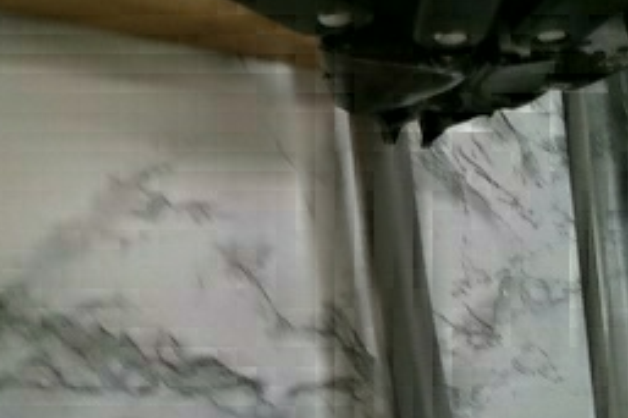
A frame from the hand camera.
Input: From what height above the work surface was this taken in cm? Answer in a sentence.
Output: The lens's height over the work surface is 18.0 cm.
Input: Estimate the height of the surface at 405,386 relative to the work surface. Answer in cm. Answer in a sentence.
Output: Measured up from the work surface, the surface at 405,386 is at 3.5 cm.
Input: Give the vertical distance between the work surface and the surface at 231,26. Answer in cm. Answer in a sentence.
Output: Measured up from the work surface, the surface at 231,26 is at 1.6 cm.
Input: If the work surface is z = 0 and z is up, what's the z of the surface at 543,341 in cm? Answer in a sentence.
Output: Measured up from the work surface, the surface at 543,341 is at 0.0 cm.
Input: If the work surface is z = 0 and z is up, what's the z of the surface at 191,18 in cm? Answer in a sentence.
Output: Relative to the work surface, the height of the surface at 191,18 is 1.6 cm.
